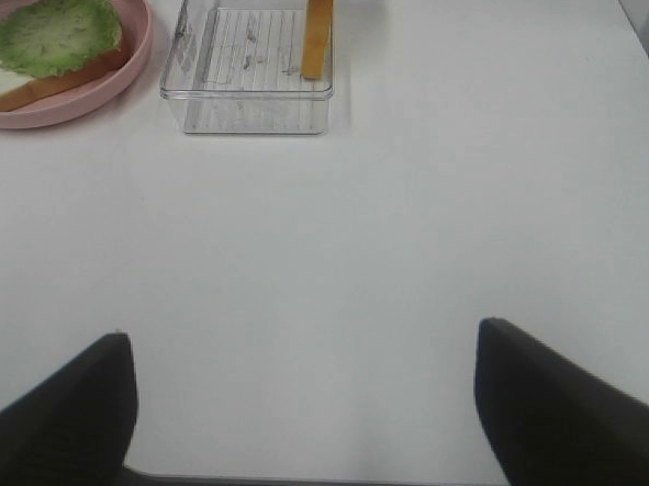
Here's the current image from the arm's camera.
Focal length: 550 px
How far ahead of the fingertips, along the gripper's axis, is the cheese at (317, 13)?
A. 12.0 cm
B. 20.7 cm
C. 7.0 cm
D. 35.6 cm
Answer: D.
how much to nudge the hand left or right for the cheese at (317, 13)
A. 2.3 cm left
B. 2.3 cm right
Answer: B.
